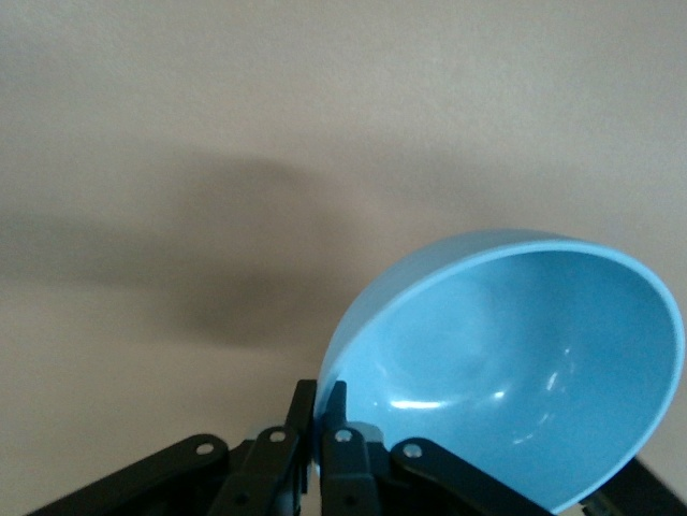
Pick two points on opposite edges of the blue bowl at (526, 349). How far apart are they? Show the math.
Physical size ~ 12.1 cm
Opposite edges: (361, 294), (665, 412)
Size in pixels = sqrt((665 - 361)**2 + (412 - 294)**2) = 326 px
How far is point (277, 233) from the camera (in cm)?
28.1
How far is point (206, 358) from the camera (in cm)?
30.6
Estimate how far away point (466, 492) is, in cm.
9.4
